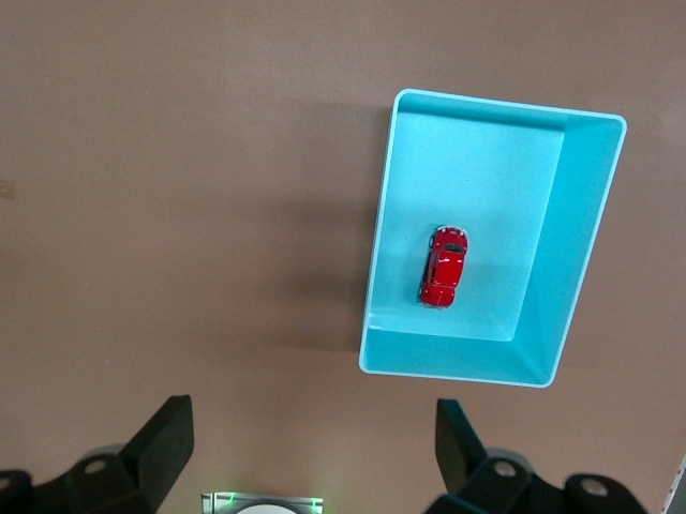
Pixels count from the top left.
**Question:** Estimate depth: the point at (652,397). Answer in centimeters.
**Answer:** Close to 63.3 cm.

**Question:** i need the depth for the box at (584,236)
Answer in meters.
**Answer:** Somewhere near 0.458 m.

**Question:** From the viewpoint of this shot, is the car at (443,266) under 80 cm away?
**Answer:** Yes.

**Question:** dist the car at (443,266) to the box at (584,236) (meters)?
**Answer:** ~0.161 m

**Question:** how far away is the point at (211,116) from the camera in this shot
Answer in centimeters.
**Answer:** Its depth is about 50.3 cm.

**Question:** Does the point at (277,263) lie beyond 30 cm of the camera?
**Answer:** Yes.

